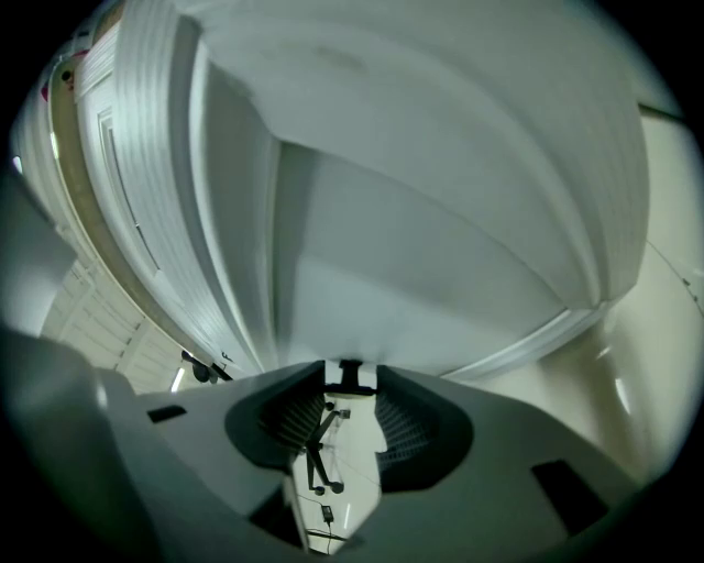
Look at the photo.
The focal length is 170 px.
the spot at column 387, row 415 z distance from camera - 7.9 centimetres
